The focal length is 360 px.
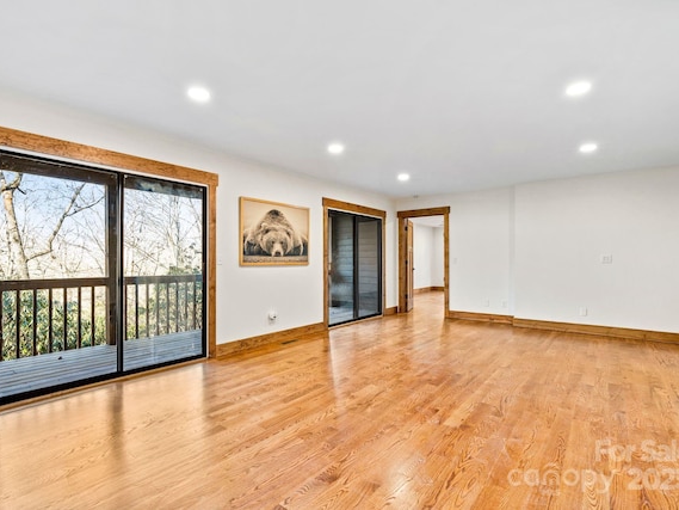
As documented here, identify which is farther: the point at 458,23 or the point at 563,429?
the point at 563,429

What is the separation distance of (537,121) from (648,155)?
7.49 ft

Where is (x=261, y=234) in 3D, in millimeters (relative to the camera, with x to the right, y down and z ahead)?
(-1033, -268, 4772)

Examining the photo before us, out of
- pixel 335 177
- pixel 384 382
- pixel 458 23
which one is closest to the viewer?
pixel 458 23

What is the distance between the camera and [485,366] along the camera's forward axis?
151 inches

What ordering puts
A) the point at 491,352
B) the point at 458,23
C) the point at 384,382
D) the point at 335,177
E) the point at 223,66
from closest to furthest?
1. the point at 458,23
2. the point at 223,66
3. the point at 384,382
4. the point at 491,352
5. the point at 335,177

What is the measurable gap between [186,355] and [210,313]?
0.51m

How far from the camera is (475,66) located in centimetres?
239

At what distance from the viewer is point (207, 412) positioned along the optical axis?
2665mm

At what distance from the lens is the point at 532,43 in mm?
2133

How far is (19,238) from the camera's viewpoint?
290 centimetres

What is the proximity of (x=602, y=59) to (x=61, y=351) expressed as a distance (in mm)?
4882

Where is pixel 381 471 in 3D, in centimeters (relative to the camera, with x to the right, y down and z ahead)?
(22, 116, 194)

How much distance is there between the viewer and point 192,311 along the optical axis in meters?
4.05

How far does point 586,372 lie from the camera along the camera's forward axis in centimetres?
363

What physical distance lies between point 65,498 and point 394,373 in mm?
2625

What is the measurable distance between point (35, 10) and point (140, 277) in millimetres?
2353

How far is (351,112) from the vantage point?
314 cm

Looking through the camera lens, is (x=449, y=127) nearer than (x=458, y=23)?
No

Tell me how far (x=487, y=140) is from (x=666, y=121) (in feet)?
4.97

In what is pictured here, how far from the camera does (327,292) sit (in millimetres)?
5842

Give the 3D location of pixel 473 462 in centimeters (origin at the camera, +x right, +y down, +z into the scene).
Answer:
(74, 116, 201)
